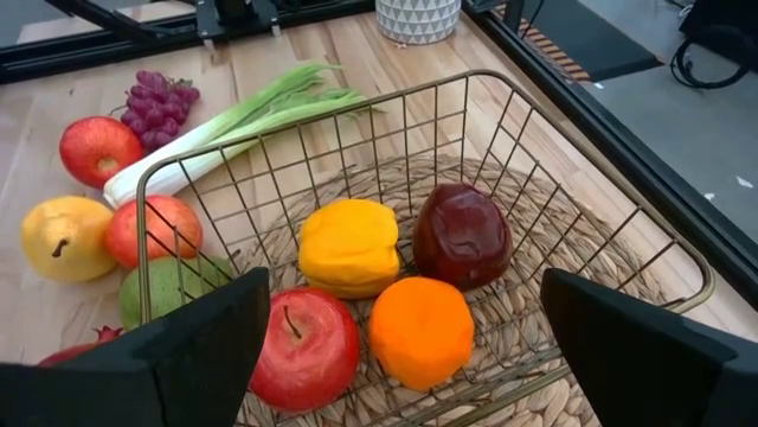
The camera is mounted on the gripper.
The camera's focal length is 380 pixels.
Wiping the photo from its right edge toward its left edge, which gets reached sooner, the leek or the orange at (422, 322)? the orange
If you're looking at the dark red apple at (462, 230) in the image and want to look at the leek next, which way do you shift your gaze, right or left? left
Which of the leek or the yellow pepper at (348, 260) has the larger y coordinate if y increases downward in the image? the yellow pepper
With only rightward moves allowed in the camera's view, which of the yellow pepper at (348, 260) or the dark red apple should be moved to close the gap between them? the yellow pepper
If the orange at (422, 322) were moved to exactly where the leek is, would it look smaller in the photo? yes
